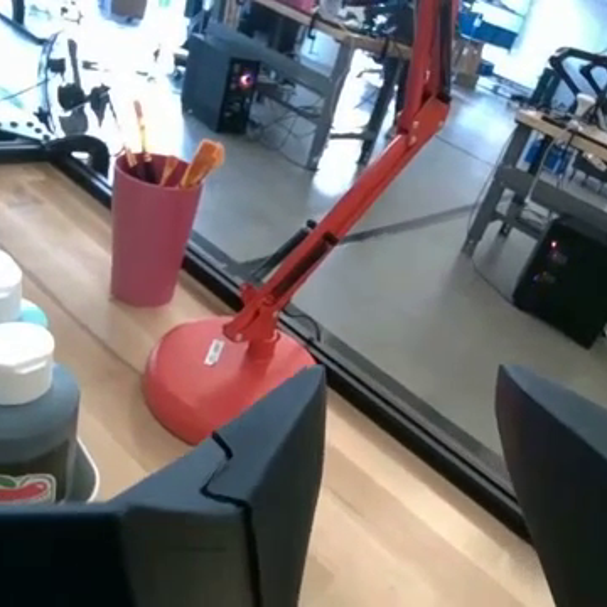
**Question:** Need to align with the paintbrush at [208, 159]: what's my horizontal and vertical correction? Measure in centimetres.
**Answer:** 15.1 cm left, then 0.2 cm up.

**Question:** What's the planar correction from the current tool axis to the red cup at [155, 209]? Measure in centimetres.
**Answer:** 19.7 cm left, then 3.9 cm down.

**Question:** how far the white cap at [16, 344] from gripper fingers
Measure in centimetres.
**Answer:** 18.5 cm.

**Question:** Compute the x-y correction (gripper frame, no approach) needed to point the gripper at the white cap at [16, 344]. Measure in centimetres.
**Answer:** 15.1 cm left, then 3.7 cm down.

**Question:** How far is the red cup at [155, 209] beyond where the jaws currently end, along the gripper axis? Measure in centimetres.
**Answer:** 37.2 cm.

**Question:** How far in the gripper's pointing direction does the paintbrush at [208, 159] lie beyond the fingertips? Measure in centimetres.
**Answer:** 38.4 cm.

